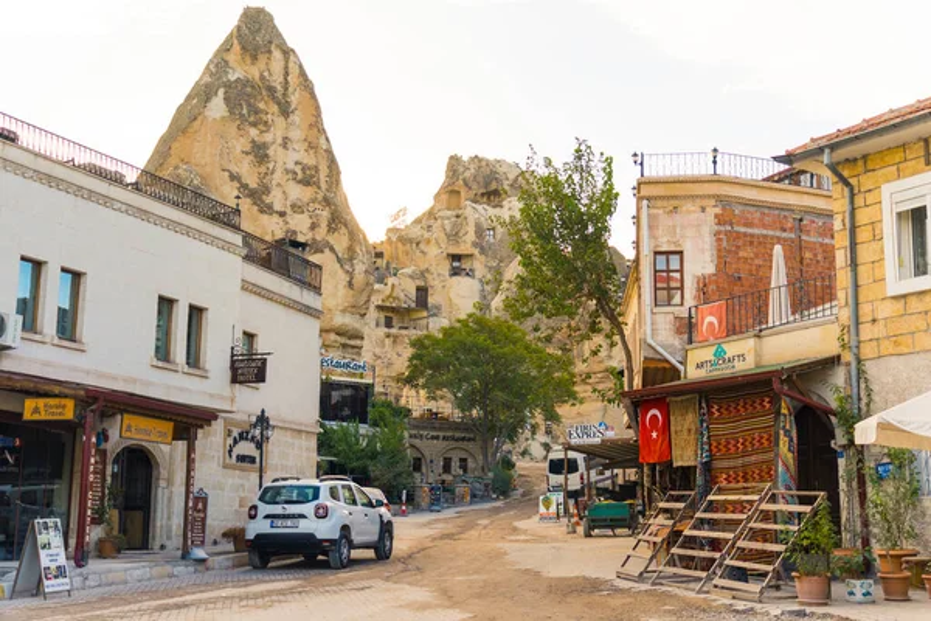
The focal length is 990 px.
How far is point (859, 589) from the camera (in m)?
11.953
